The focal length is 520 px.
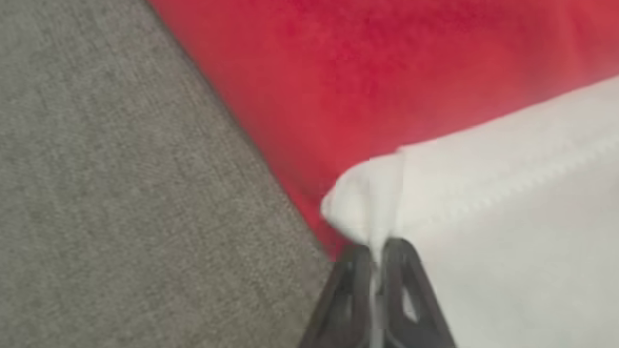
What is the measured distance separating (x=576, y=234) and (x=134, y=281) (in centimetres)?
8.6

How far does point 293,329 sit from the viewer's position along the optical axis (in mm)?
99

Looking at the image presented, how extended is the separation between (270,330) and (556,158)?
65mm

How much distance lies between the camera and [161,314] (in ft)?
0.338

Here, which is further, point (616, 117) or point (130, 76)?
point (130, 76)

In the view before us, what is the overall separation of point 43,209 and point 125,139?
2.2 centimetres

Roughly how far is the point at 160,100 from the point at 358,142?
0.046 metres

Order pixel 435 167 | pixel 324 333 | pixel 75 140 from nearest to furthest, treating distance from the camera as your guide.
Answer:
pixel 324 333
pixel 435 167
pixel 75 140

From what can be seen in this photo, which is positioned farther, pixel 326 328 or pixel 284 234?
pixel 284 234

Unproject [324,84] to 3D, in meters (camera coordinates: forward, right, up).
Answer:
(0.113, 0.003, 0.019)

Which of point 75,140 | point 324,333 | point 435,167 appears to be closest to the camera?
point 324,333

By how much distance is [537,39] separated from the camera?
0.359ft

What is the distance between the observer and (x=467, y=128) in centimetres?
10.3

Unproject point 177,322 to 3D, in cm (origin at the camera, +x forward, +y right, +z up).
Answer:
(10.2, -2.6, -2.9)

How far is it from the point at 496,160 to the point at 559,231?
0.018 m

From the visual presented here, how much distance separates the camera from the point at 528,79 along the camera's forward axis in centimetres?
10.8

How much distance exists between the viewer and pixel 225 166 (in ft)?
0.374

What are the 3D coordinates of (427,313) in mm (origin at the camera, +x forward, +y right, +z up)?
(77, 18, -21)

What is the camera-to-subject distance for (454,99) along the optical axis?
110mm

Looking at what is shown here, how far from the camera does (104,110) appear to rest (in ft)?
0.399

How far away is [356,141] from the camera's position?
0.355 feet

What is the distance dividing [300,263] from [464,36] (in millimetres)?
61
